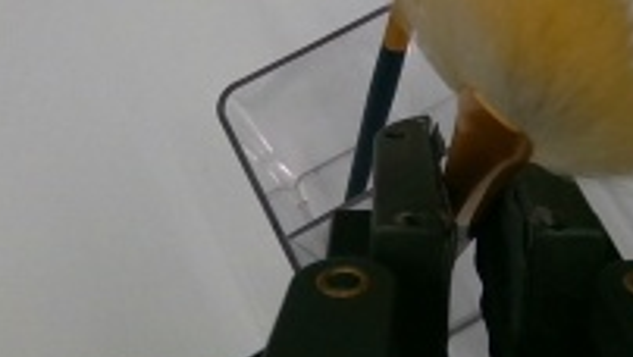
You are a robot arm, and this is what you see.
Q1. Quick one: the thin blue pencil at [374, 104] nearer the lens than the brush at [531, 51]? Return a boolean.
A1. False

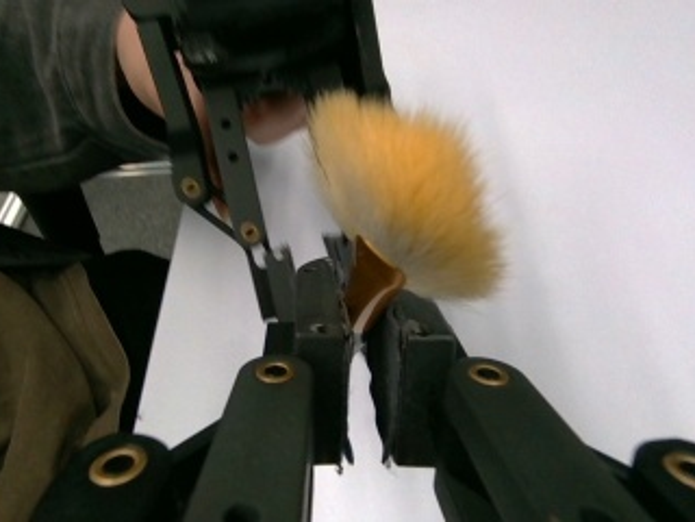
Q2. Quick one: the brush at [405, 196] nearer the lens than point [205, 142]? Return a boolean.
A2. True

